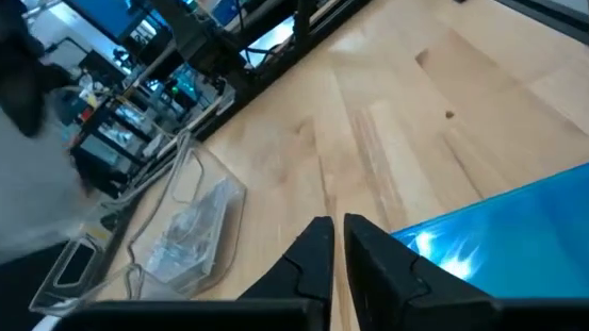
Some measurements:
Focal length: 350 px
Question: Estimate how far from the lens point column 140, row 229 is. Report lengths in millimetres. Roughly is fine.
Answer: 616

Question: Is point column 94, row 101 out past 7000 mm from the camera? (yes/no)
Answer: no

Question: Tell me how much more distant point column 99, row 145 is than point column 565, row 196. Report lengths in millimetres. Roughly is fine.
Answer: 3755

